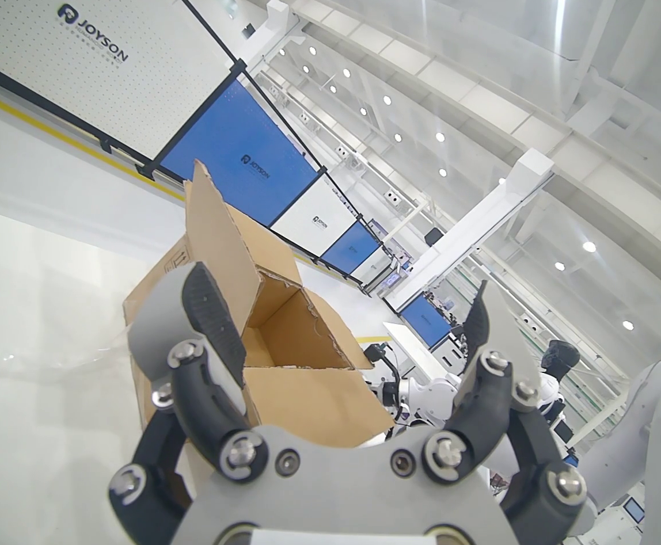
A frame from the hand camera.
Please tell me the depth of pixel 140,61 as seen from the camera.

approx. 1.73 m

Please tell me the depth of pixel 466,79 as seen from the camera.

approx. 7.85 m

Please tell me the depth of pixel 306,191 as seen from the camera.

approx. 3.53 m

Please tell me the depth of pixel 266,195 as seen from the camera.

approx. 3.22 m

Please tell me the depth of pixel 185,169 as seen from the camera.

approx. 2.46 m

